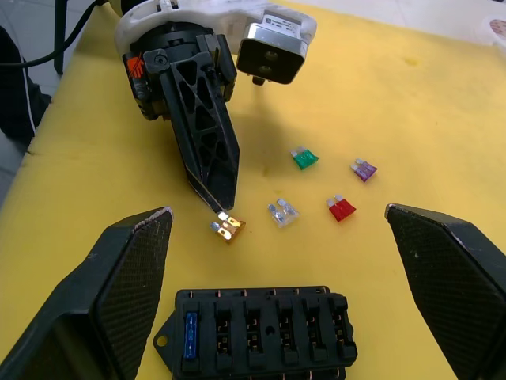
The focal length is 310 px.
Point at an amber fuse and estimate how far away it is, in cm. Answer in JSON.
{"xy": [228, 228], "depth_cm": 20.1}
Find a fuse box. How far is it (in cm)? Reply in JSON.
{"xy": [265, 326], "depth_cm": 15.6}
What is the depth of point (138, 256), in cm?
7.5
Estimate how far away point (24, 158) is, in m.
0.20
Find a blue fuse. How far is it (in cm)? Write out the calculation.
Position in the image: (190, 328)
Opposite edges: (190, 359), (191, 312)
Size in the image = √((191 − 190)² + (359 − 312)²) = 47 px
True size ≈ 2.0 cm
Depth = focal length × true size / size in the image = 310 × 2.0 / 47 = 13.2 cm
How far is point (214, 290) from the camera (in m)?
0.18
